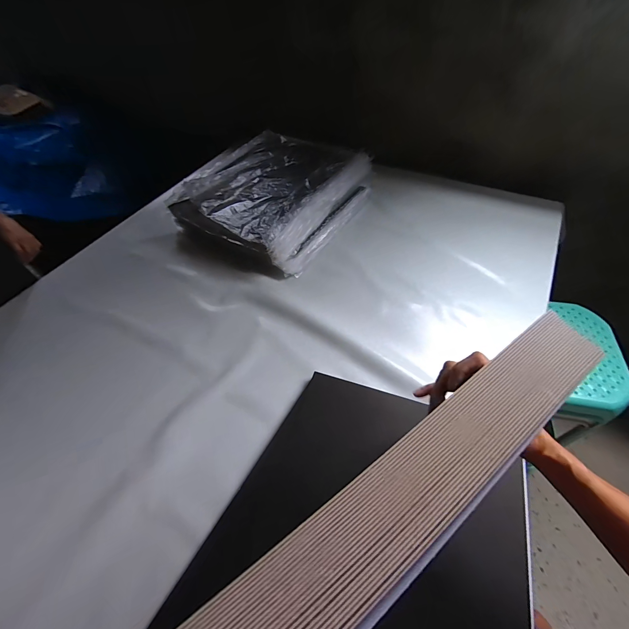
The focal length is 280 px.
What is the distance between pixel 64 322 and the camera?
2.385 ft

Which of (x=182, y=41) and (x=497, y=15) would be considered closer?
(x=497, y=15)

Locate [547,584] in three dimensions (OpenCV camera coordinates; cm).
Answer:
(84.9, 98.4, 103.1)

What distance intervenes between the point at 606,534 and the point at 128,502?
67.3 cm

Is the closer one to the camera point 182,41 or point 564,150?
point 564,150

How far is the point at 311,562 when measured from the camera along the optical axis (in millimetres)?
128

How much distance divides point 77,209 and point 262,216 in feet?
5.64

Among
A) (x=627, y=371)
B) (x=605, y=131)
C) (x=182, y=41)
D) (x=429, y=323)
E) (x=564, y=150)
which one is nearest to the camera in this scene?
(x=429, y=323)

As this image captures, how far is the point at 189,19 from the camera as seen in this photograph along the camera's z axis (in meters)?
1.28

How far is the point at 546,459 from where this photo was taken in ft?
0.94

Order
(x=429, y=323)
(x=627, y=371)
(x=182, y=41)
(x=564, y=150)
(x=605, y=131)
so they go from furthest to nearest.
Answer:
(x=182, y=41)
(x=564, y=150)
(x=605, y=131)
(x=627, y=371)
(x=429, y=323)

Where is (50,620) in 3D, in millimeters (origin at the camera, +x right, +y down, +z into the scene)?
(-474, 549, 506)

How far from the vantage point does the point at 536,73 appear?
0.79 metres

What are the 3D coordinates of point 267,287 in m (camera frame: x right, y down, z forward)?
(-0.124, -0.072, 0.756)

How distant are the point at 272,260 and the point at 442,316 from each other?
442 millimetres

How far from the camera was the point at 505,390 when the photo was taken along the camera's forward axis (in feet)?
0.54

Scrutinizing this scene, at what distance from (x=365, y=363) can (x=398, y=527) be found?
0.48 metres

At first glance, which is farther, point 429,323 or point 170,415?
point 429,323

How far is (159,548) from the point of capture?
1.539 ft

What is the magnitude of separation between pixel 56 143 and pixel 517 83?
7.342 ft

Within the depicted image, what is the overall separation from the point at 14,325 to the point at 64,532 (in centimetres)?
50.2

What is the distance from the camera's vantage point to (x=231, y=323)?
70.2cm

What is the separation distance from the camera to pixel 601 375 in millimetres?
746
